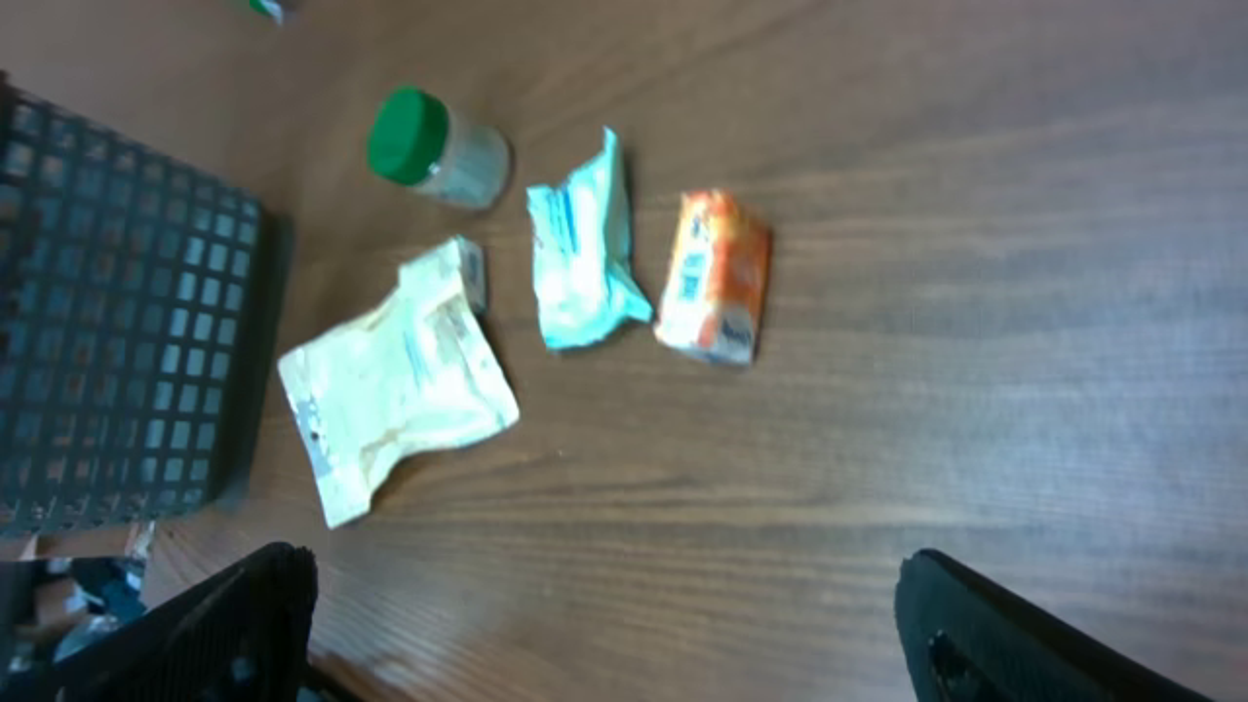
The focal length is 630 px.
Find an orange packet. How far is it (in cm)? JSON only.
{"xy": [716, 277], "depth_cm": 29.2}
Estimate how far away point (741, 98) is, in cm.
35.9
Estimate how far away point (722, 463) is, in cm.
32.6
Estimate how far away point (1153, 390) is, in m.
0.22
